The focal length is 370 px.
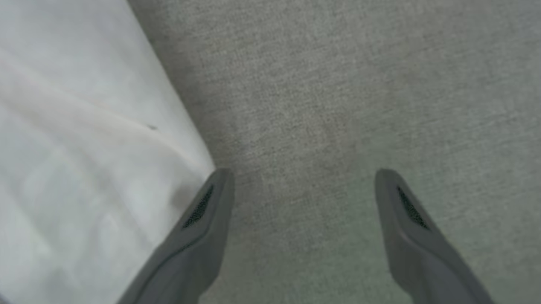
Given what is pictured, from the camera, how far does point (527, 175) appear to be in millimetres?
125

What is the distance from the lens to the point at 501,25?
132mm

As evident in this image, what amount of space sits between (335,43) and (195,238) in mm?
88

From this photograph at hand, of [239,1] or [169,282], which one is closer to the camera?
[169,282]

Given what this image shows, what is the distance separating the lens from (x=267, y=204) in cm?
12.9

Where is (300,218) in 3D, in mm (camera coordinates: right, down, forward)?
(11, 24, 128)

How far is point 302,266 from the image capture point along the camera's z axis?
0.127 metres

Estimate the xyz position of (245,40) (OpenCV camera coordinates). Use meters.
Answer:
(-0.009, -0.041, 0.135)

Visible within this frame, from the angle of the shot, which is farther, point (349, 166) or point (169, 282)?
point (349, 166)

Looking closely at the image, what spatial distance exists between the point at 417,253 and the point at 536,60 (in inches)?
4.16

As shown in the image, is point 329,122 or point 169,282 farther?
point 329,122

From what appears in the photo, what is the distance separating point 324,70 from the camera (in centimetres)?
13.2

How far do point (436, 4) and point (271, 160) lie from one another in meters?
0.087

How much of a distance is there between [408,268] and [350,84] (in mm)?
73

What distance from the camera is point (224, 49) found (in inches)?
5.30

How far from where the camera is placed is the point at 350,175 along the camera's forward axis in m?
0.129

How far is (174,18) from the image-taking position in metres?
0.137

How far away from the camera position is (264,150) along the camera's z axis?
130 millimetres

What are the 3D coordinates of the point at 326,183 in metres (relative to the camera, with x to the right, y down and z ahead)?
(0.020, 0.011, 0.129)

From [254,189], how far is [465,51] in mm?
95
